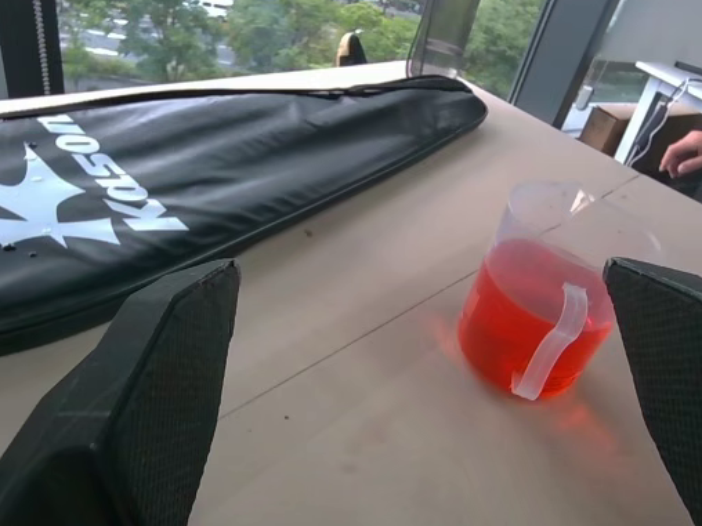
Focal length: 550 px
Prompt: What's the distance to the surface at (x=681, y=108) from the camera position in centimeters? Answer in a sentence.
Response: The surface at (x=681, y=108) appears at a camera distance of 112.9 cm.

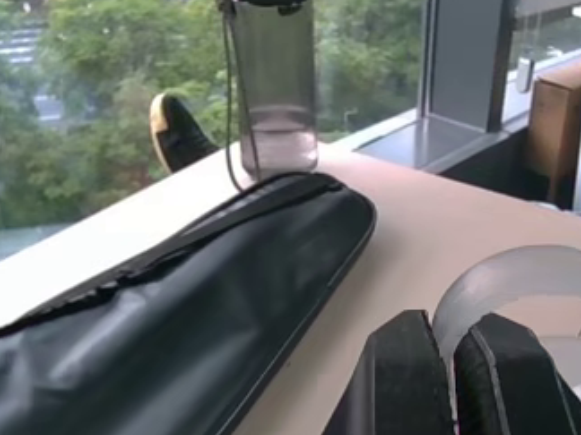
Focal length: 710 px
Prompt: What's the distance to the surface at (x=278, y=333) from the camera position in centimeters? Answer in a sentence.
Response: The surface at (x=278, y=333) appears at a camera distance of 37.0 cm.

